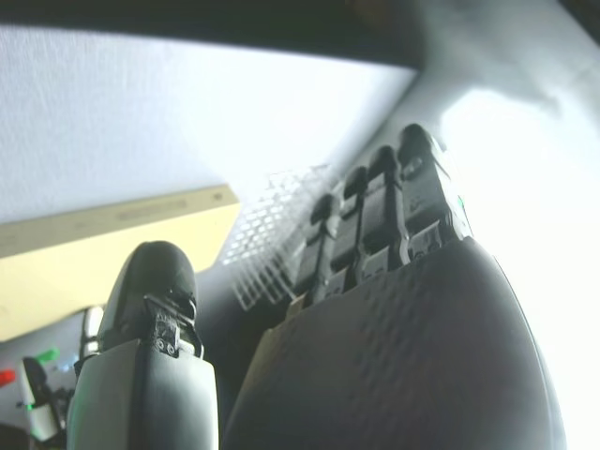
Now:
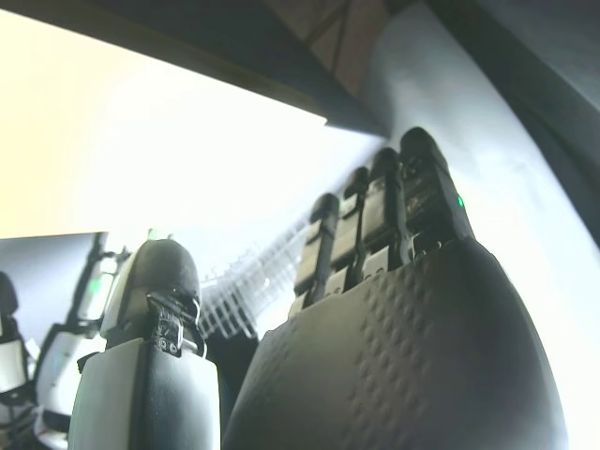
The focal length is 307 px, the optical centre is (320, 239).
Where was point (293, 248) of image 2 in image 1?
hidden
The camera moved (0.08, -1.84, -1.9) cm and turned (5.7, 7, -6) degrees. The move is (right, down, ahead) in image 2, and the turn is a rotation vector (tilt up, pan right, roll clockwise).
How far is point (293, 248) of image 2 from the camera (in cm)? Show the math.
Same point in image 1: hidden, so can't triangulate
Depth by eye ≈ 52.0 cm
